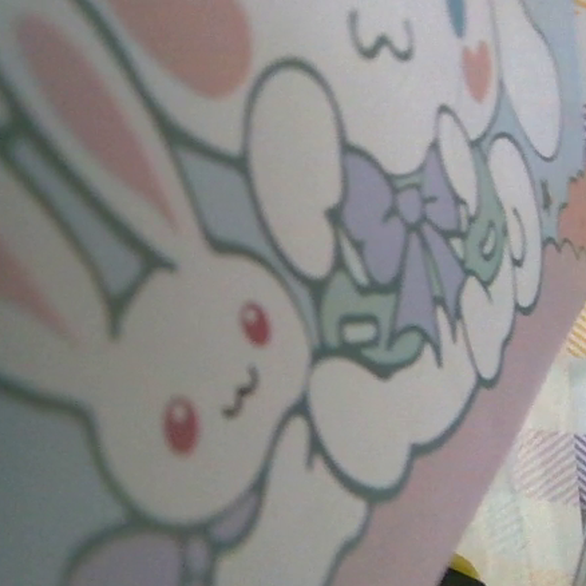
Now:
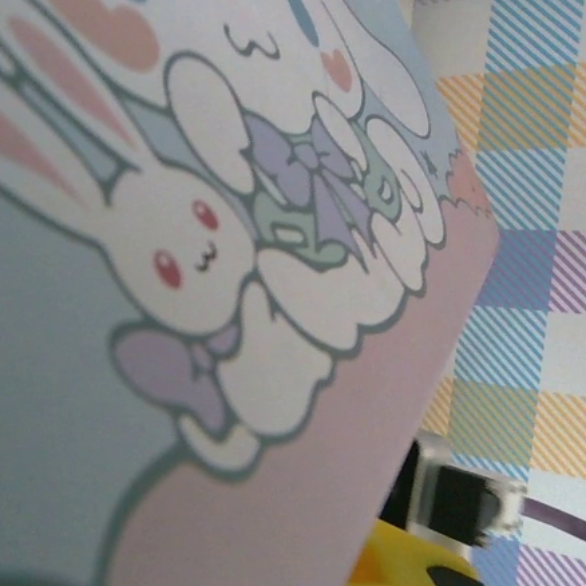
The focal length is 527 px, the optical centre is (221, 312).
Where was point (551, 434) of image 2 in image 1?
out of view
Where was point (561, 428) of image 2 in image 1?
out of view
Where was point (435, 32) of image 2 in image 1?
out of view
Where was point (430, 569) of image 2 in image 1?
on the gripper
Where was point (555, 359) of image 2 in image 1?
out of view
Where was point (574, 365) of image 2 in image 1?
out of view
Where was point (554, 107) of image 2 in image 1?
out of view
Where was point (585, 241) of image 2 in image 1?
out of view
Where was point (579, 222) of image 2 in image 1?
out of view
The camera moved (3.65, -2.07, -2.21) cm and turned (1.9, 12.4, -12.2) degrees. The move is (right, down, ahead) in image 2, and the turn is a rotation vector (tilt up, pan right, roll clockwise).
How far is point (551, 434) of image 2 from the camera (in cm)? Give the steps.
In image 1: out of view, so can't triangulate
Estimated depth ≈ 57.5 cm
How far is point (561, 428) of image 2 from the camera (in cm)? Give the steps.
In image 1: out of view, so can't triangulate
Estimated depth ≈ 57.0 cm
